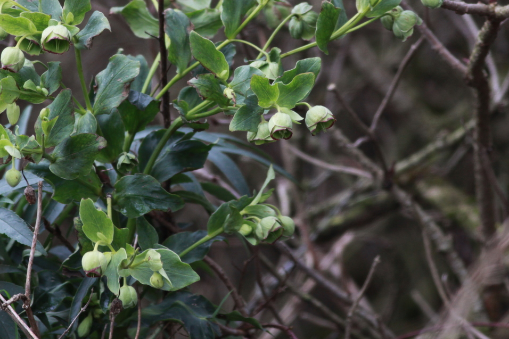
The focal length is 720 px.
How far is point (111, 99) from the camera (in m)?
0.466
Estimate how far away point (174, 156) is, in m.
0.506
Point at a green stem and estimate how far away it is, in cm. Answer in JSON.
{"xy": [82, 79], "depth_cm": 47.1}
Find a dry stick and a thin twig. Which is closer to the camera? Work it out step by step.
Dry stick: at (483, 122), depth: about 66.1 cm
Thin twig: at (163, 46), depth: about 49.1 cm
Compare the depths: 49.1 < 66.1
Closer: thin twig
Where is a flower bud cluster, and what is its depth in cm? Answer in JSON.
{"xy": [400, 22], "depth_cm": 47.6}
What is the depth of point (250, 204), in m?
0.480
